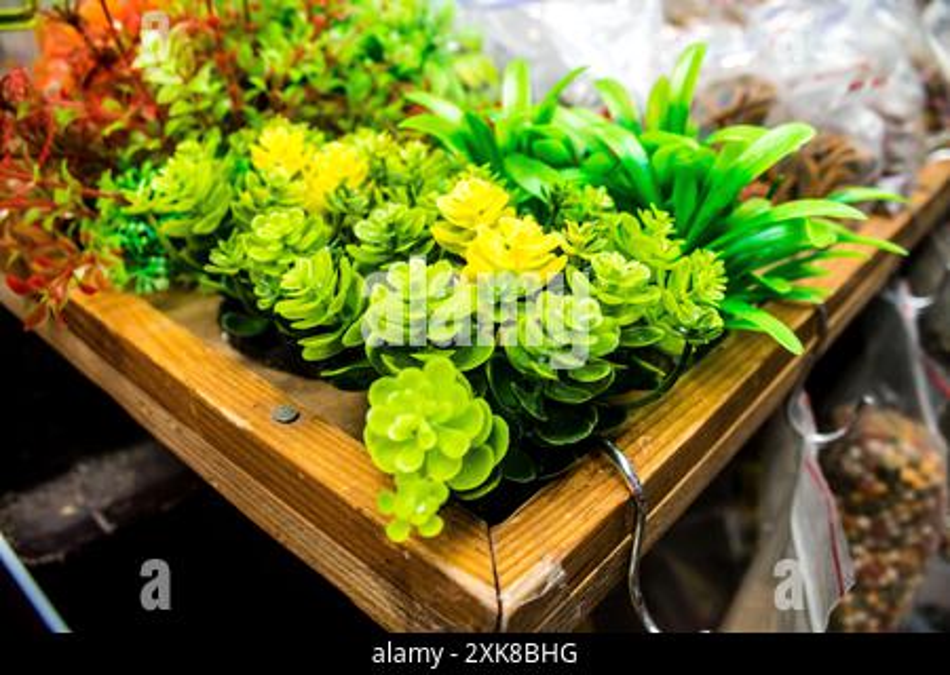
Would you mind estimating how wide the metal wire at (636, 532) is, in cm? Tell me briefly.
roughly 0.4 centimetres
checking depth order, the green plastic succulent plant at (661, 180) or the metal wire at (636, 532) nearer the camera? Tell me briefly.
The nearer one is the metal wire.
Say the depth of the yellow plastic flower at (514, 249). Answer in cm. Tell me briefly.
About 30.8 centimetres from the camera.
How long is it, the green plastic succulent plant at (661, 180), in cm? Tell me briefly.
I'd guess 20.2 centimetres.
